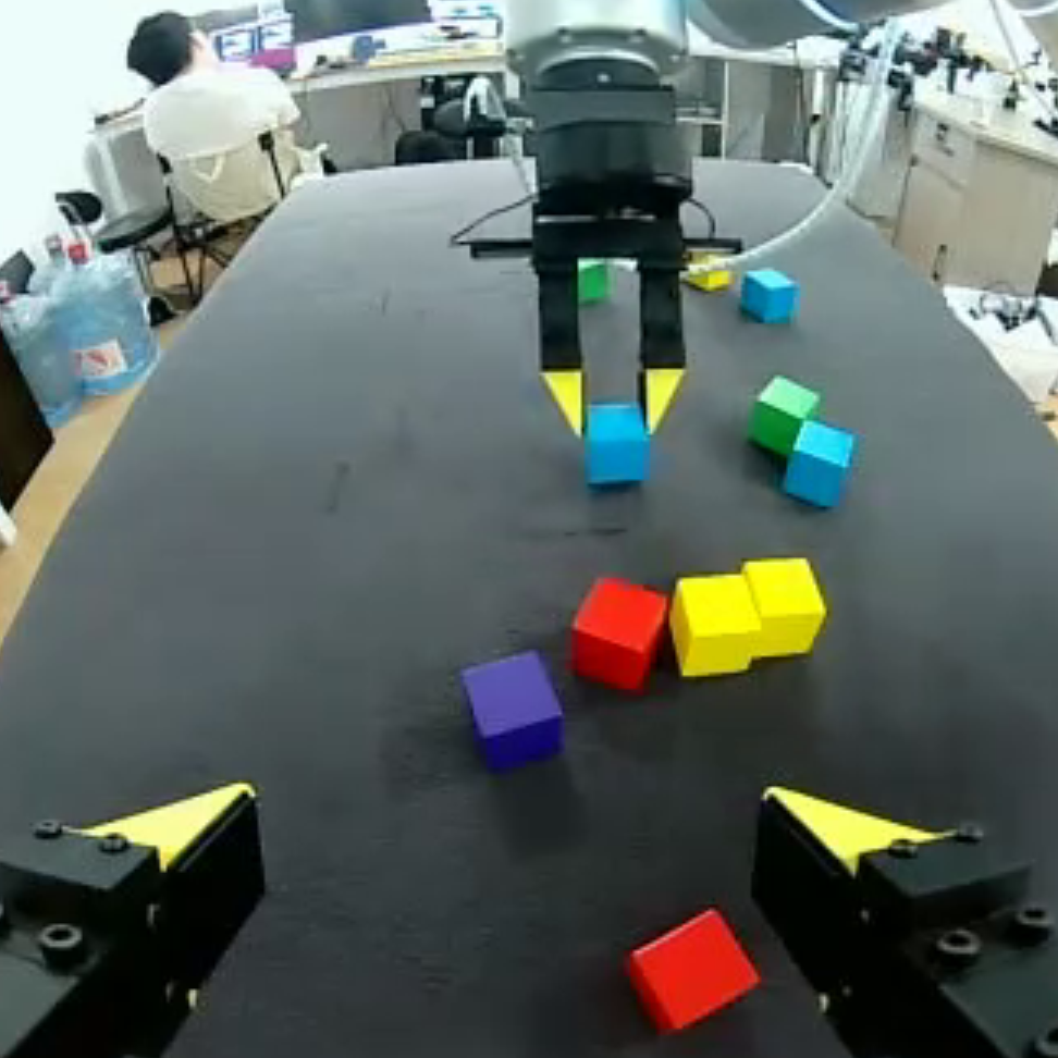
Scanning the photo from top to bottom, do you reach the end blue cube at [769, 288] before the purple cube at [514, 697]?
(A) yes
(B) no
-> A
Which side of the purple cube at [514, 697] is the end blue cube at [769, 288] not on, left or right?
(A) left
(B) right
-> A
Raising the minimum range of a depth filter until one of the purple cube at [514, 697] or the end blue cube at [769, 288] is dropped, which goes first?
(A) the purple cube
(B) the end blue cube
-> A
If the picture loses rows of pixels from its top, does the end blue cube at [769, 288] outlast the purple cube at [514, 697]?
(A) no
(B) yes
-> A
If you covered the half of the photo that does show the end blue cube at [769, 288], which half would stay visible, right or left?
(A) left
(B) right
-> A
